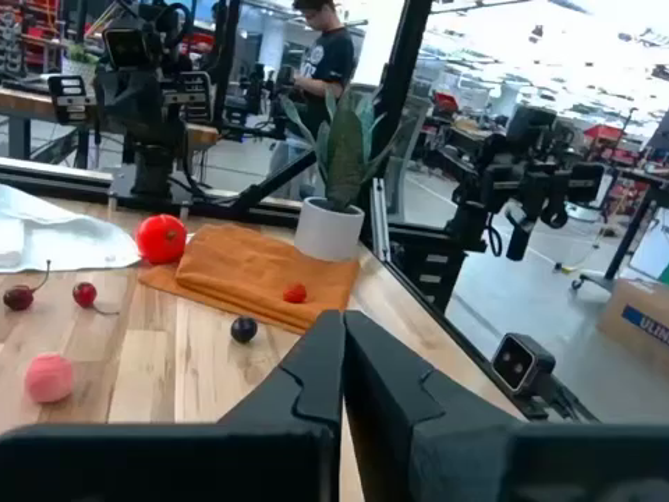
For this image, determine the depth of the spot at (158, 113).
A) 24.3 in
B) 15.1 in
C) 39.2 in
A)

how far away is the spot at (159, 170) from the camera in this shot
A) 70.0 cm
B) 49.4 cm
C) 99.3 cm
A)

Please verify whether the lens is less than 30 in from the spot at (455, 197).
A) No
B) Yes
A)

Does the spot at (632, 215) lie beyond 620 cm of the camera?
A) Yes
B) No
B)

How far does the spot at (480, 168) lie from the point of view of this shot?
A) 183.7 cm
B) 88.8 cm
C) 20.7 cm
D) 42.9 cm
B)

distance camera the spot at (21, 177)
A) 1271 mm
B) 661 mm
B)

